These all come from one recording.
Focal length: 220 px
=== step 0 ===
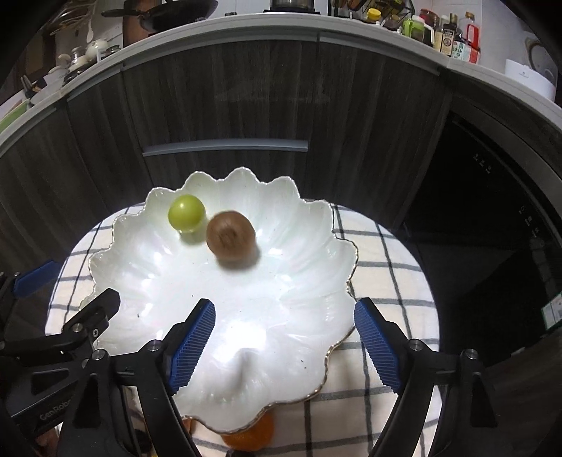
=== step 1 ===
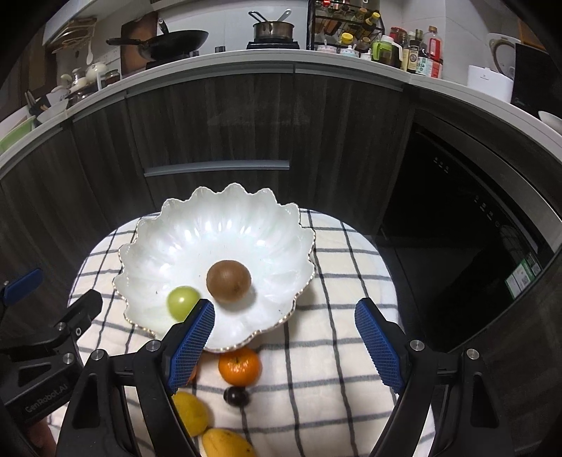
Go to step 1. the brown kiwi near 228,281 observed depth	24.7 centimeters
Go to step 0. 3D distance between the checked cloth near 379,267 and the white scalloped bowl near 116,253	33.5 centimeters
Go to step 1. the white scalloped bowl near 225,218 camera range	37.7 centimeters
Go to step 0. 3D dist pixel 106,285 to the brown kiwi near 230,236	16.1 centimeters
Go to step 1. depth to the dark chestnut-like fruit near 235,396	18.1 centimeters
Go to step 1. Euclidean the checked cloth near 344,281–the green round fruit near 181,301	23.0 centimeters
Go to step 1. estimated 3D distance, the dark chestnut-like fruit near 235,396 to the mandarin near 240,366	3.6 centimeters
